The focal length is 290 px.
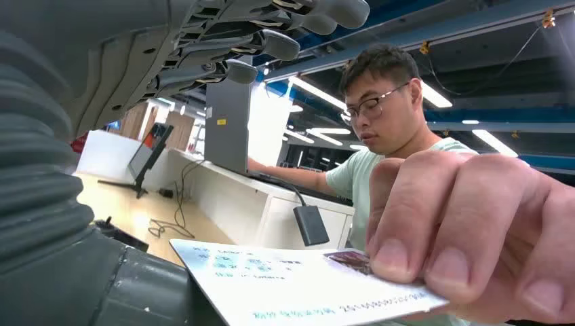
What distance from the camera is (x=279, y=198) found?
1.655 ft

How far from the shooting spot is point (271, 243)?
50.7 cm

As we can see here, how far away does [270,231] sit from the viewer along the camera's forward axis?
1.653ft

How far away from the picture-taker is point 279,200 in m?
0.505
